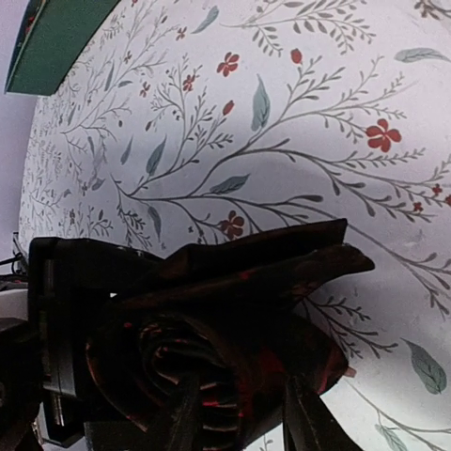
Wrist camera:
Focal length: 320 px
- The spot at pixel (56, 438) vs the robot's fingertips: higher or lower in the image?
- The spot at pixel (56, 438) is lower in the image.
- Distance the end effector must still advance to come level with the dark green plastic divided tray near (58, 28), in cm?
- The dark green plastic divided tray near (58, 28): 31.1 cm.
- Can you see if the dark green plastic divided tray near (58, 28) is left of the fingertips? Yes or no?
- yes
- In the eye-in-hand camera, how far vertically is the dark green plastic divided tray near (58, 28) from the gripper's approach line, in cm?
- It's 17.6 cm up.
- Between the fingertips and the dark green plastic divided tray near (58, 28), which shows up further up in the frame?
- In the frame, the dark green plastic divided tray near (58, 28) appears further up.
